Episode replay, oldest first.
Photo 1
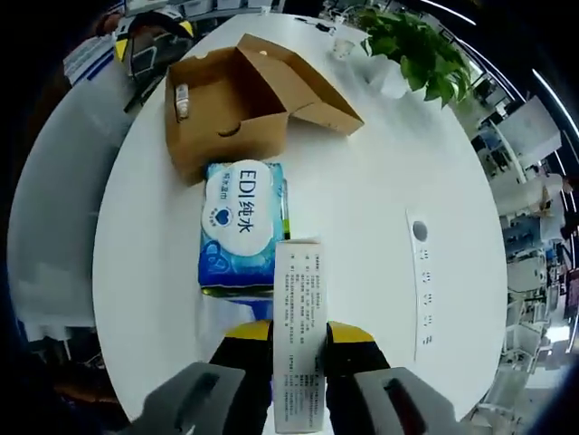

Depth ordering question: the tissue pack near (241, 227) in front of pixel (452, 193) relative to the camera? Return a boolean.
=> true
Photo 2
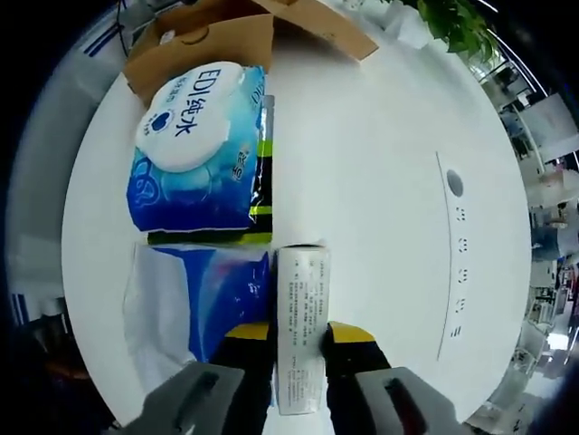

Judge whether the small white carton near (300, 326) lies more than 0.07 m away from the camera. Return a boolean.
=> true
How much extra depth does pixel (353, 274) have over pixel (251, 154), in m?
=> 0.04 m
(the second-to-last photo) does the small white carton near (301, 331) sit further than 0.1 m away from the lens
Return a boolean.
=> false
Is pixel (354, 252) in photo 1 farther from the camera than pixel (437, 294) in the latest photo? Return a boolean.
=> true
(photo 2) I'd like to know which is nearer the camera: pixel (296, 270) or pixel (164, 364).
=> pixel (296, 270)
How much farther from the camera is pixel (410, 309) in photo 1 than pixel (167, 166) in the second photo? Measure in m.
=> 0.18 m
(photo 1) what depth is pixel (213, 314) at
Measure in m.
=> 0.21 m
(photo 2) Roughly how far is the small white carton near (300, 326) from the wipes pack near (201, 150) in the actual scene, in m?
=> 0.11 m
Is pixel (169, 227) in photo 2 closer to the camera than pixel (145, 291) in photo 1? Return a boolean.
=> true
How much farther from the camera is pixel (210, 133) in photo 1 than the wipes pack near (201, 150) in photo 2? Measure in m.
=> 0.09 m
